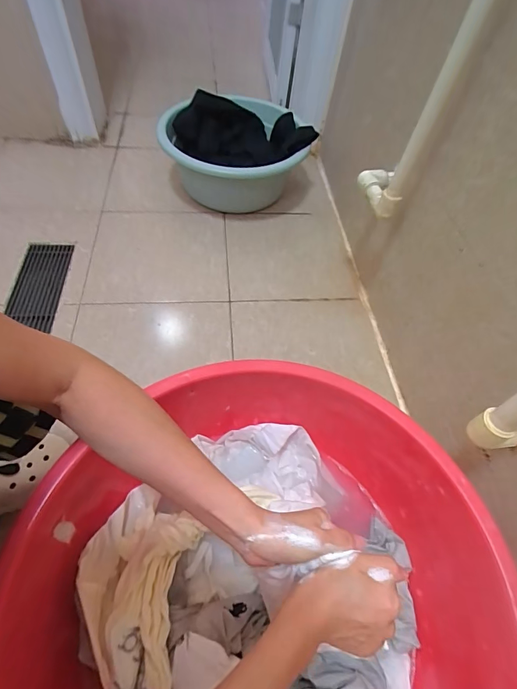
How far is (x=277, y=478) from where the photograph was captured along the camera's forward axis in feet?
1.77

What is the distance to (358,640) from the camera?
1.020 feet

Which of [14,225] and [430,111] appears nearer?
[430,111]

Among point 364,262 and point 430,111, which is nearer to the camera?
point 430,111

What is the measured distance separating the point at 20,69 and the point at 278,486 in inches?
50.05

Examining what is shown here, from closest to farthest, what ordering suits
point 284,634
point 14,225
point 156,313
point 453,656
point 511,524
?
point 284,634 < point 453,656 < point 511,524 < point 156,313 < point 14,225

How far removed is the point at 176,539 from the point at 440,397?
0.44m

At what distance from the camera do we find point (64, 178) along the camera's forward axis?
99.9 centimetres

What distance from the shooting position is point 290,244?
2.952 feet

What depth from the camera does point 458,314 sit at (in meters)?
0.54

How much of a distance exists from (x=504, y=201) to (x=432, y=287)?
0.18m

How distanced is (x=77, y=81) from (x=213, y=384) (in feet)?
3.36

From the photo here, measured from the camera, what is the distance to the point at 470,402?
1.672 ft

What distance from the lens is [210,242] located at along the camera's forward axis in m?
0.88

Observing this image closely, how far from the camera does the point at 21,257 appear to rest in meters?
0.82

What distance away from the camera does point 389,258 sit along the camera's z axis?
2.418 ft

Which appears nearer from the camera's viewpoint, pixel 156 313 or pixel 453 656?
pixel 453 656

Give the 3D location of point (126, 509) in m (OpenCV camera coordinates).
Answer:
(-0.177, 0.221, 0.476)

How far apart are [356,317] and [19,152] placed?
1.04 metres

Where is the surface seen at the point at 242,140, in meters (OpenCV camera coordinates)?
(-0.041, -0.523, 0.911)

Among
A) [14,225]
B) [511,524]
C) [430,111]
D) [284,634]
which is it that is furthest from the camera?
[14,225]

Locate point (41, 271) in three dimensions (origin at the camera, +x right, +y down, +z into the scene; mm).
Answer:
(-505, -170, 824)

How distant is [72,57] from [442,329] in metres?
1.12
